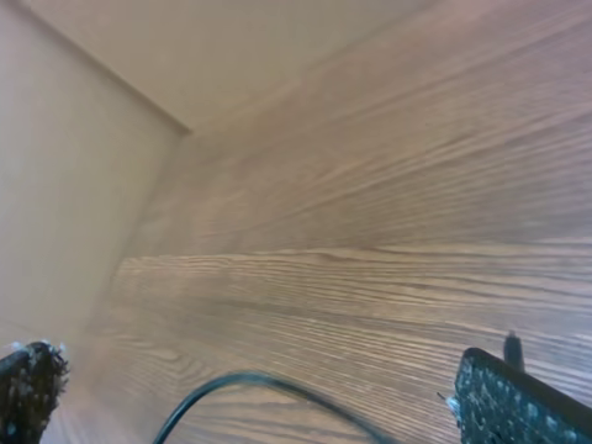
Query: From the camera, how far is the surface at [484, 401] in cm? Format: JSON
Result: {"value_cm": 8.8}
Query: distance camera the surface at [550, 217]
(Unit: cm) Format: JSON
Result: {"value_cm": 31.2}
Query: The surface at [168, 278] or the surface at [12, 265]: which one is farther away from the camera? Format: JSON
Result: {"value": "surface at [12, 265]"}
